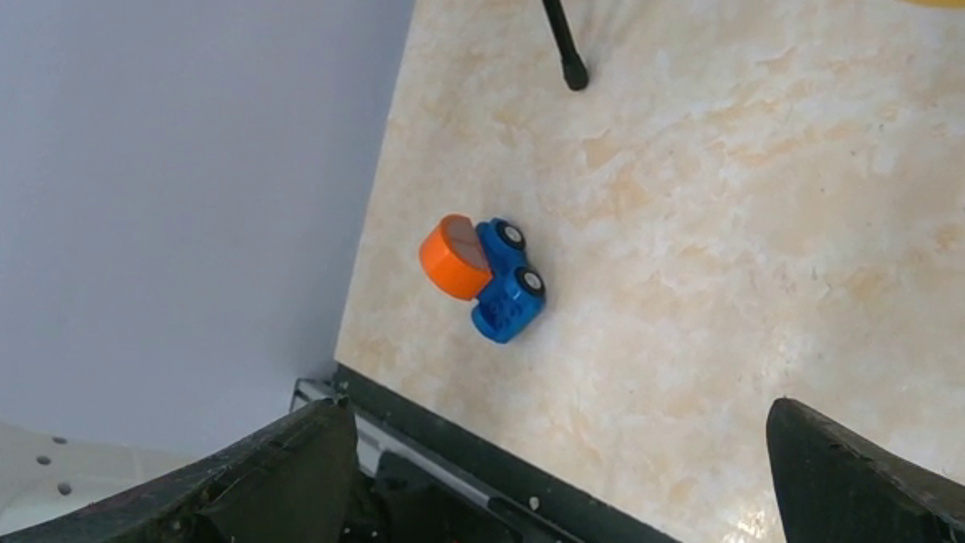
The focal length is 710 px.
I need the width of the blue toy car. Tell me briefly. Best guess: 10.2 cm.
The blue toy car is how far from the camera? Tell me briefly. It's 53.4 cm away.
